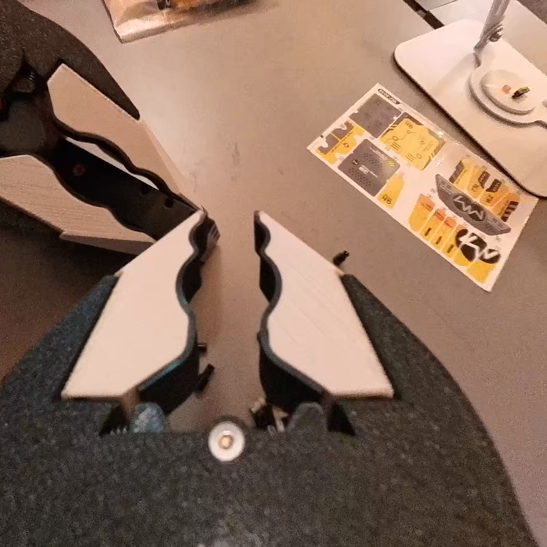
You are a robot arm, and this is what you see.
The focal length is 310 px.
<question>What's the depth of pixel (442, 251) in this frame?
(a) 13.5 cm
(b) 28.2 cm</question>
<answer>(b)</answer>
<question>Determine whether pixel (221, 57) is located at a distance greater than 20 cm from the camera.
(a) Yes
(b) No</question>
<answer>(a)</answer>
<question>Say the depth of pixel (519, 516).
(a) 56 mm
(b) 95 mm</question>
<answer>(a)</answer>
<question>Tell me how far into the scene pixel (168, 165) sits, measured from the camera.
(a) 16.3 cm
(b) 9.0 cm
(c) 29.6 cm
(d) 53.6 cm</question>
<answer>(a)</answer>
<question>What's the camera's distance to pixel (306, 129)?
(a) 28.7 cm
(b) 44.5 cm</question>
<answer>(a)</answer>
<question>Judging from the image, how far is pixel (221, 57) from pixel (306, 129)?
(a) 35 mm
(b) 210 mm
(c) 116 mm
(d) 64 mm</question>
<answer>(c)</answer>
